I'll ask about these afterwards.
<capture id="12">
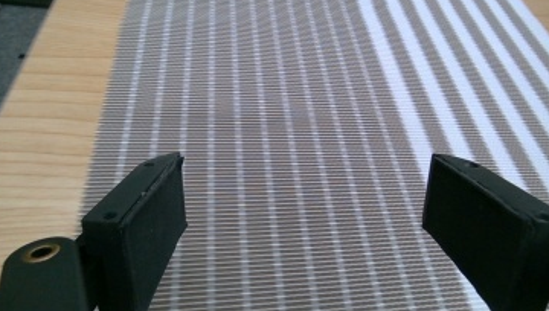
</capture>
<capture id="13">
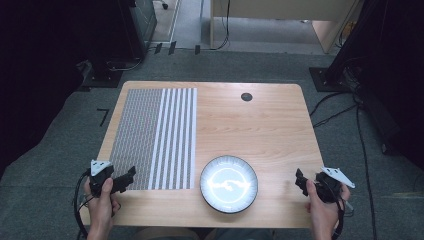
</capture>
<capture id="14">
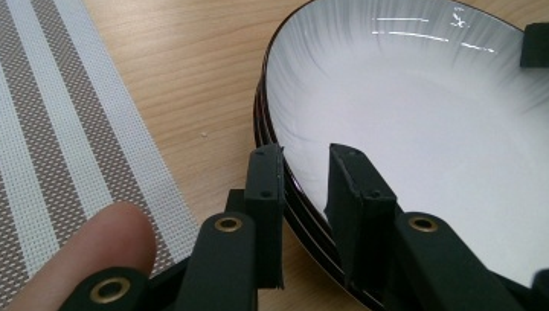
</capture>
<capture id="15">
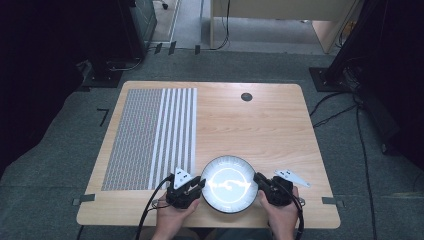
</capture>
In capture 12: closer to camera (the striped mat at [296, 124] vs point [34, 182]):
point [34, 182]
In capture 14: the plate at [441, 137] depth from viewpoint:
0.163 m
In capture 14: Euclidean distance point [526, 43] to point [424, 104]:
0.068 m
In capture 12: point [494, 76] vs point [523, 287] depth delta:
0.145 m
